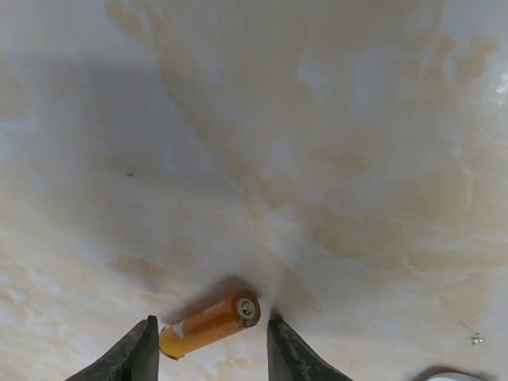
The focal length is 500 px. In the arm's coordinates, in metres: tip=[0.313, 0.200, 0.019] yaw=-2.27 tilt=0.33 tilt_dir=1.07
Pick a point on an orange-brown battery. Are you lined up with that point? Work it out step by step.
Orange-brown battery: pixel (231, 315)
Spot straight below the gripper: (213, 326)
Error right in the image ≈ 0.005 m
Error up in the image ≈ 0.009 m
Image right, in the arm's axes = (cos(yaw), sin(yaw)) = (cos(-2.27), sin(-2.27)) = (-0.644, -0.765)
Image up, in the arm's axes = (-sin(yaw), cos(yaw)) = (0.765, -0.644)
Move = error right * image right + error up * image up = 0.005 * (-0.644, -0.765) + 0.009 * (0.765, -0.644) = (0.004, -0.010) m
Goal = tip + move = (0.313, 0.200) + (0.004, -0.010) = (0.317, 0.190) m
Length of the move = sqrt(0.004^2 + (-0.010)^2) = 0.011 m
Lined up (within 0.02 m)? 0.011 < 0.02, so yes
